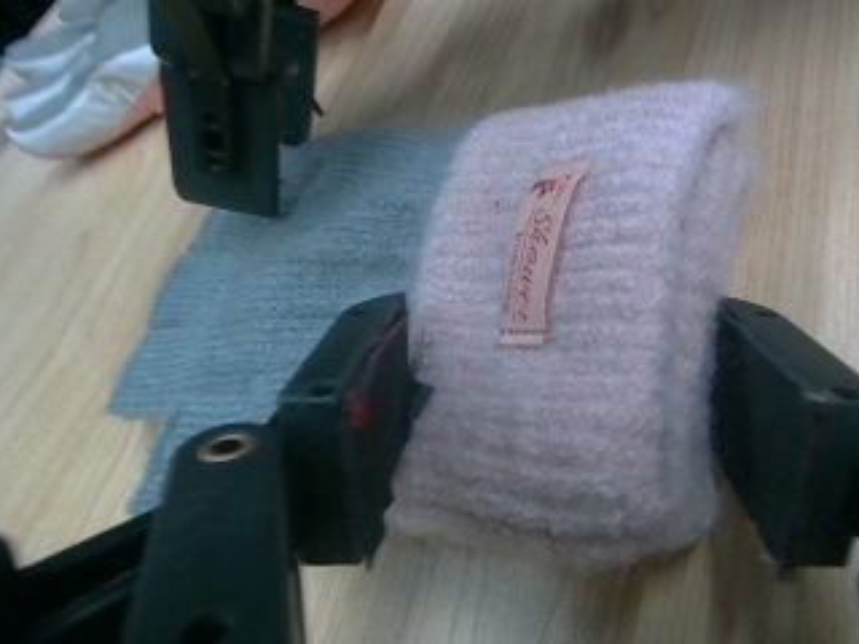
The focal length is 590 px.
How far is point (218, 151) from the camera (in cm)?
13.8
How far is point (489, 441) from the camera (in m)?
0.096
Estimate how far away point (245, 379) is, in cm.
12.8
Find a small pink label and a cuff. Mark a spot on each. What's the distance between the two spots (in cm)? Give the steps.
Small pink label: at (532, 253), depth ≈ 9.2 cm
Cuff: at (578, 334), depth ≈ 9.8 cm
Offset in the image plane ≈ 1.5 cm
Depth offset = 9.8 − 9.2 = 0.6 cm
Total distance = √(offset in the image plane² + depth offset²) = √(1.5² + 0.6²) = 1.6 cm
